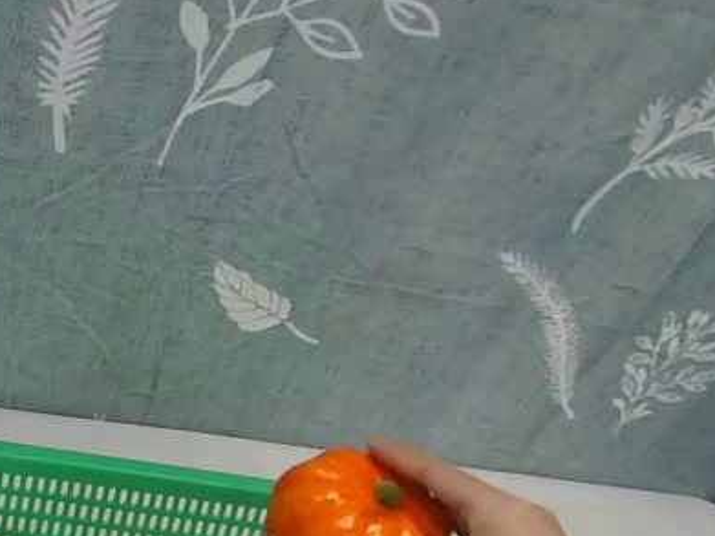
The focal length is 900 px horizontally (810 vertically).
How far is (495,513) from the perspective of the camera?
1.308 feet

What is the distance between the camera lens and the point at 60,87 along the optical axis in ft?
1.792

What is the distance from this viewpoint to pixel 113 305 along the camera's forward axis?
2.165 ft

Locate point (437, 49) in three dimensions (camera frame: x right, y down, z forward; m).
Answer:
(0.044, -0.147, 0.612)

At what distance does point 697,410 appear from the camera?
821mm

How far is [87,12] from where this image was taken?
20.81 inches

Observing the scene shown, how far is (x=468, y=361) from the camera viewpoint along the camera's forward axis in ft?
2.482

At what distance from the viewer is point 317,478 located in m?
0.427

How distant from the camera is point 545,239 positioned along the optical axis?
0.709 m

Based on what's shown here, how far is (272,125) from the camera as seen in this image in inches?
24.25
